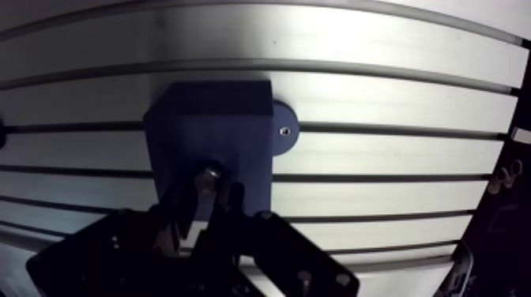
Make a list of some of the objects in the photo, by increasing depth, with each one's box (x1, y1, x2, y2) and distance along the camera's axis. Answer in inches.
metal bolt: [336, 273, 351, 287], 3.6 in
metal bolt: [297, 270, 311, 296], 3.7 in
metal bolt: [195, 167, 220, 194], 6.6 in

